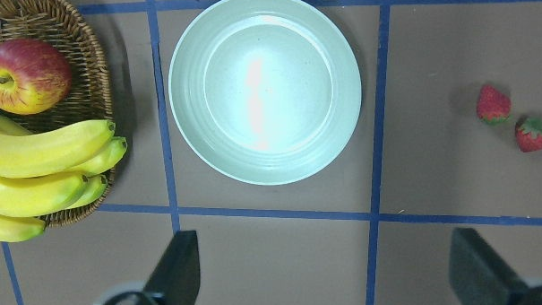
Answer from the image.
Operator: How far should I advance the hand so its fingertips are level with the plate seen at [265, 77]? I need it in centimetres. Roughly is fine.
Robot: 29 cm
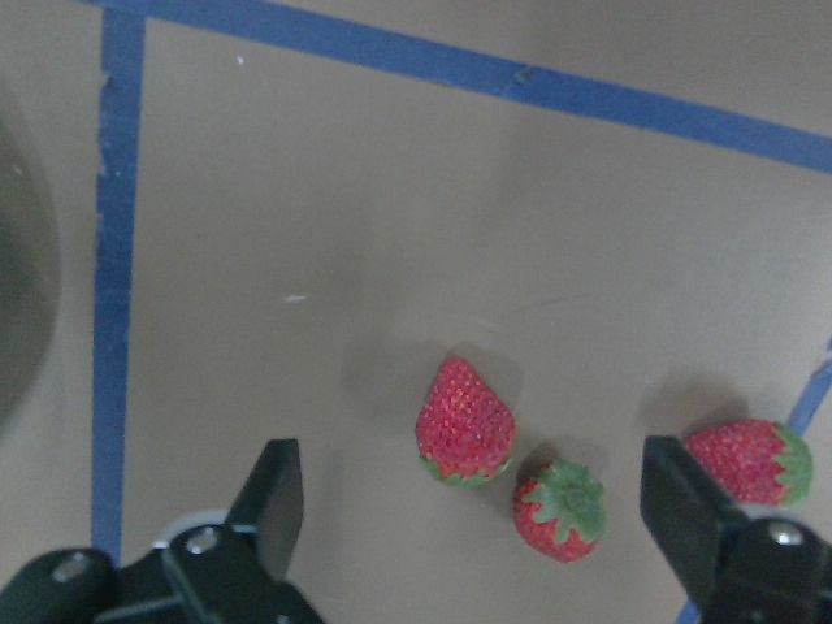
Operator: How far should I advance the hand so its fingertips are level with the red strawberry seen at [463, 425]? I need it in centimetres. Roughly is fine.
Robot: 2 cm
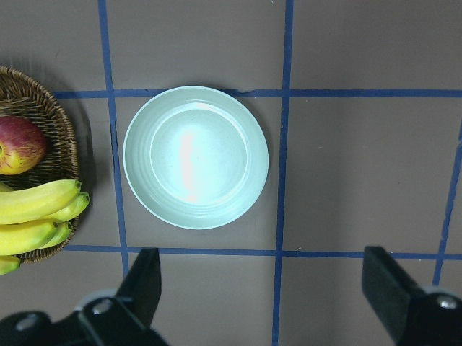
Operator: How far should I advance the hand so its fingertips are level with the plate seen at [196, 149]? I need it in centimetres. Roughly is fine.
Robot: 32 cm
